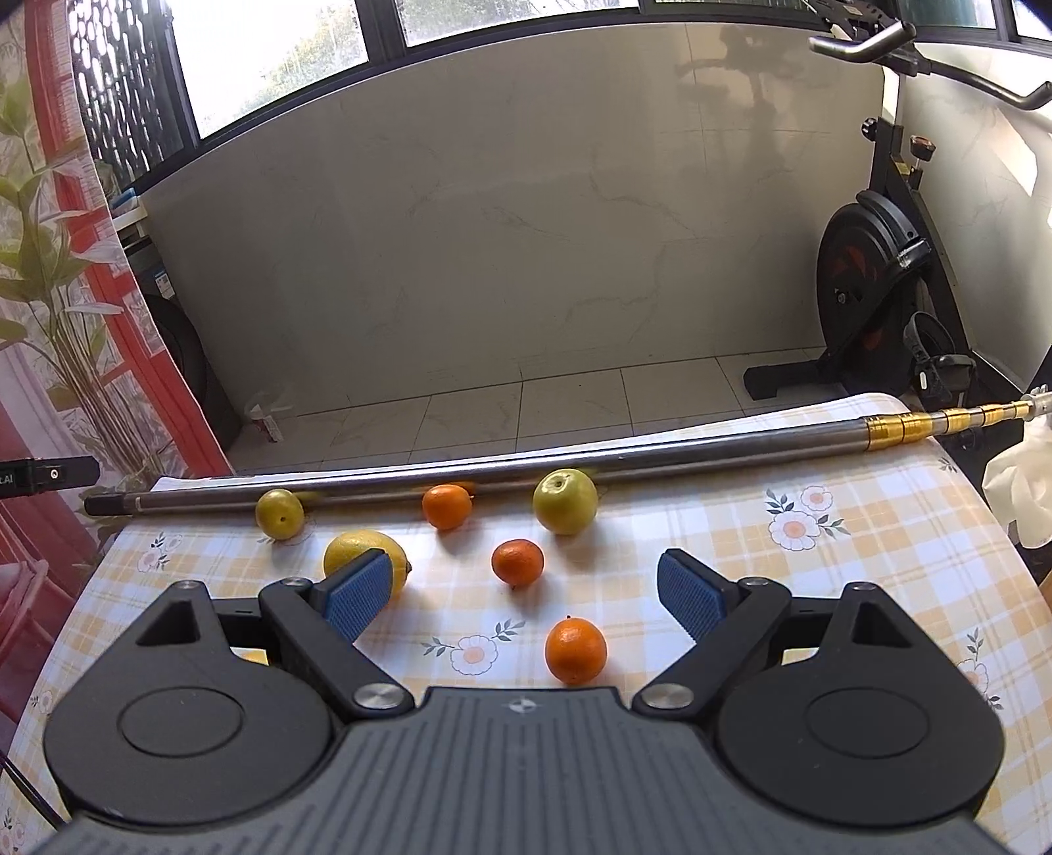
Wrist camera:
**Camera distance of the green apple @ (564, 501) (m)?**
0.341

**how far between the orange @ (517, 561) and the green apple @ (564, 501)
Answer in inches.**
2.2

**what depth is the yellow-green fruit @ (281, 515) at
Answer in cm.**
39.7

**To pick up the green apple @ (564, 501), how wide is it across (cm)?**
4.8

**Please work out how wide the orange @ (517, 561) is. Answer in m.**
0.034

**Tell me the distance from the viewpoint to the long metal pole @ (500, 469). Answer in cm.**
40.1

